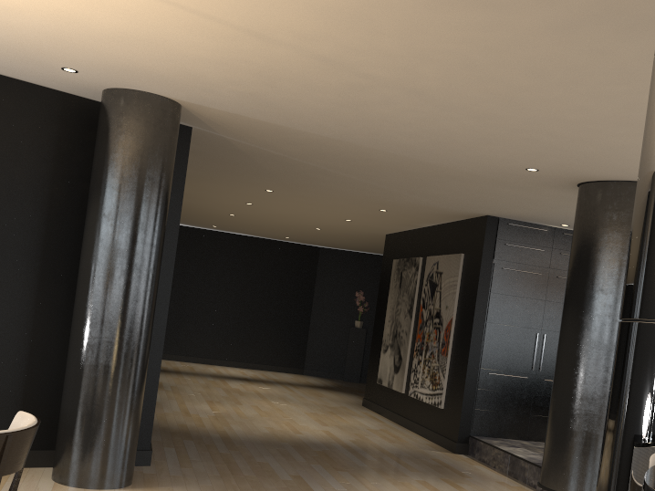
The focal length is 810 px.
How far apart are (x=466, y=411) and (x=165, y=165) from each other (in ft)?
15.9

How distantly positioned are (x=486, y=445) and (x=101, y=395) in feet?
15.1

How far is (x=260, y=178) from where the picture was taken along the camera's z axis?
8.81 metres

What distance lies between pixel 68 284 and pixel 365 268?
37.2 feet

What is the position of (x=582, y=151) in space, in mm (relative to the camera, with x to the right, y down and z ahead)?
(1751, -646, 5542)

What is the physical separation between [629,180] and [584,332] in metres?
1.24

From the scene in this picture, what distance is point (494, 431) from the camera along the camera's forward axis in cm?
903

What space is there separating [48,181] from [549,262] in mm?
5706

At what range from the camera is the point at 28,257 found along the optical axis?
19.2 ft

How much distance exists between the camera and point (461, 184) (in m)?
7.49

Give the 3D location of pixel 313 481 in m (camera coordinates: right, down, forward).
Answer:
(-0.12, 1.95, 6.55)

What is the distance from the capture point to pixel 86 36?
15.1 ft

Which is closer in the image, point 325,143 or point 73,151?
point 73,151

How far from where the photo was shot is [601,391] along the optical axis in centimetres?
615

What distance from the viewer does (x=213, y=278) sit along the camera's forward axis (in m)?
16.5

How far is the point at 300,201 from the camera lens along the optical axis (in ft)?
33.6

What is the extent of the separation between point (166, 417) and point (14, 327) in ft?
11.3

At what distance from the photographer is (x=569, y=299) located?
650cm

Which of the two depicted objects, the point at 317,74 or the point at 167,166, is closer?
the point at 317,74

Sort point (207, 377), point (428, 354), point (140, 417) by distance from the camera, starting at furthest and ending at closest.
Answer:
1. point (207, 377)
2. point (428, 354)
3. point (140, 417)

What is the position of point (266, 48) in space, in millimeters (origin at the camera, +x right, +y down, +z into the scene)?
(-314, -1022, 4335)

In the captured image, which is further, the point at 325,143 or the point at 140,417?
the point at 325,143

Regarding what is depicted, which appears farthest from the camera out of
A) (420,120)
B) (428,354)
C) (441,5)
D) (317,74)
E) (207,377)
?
(207,377)
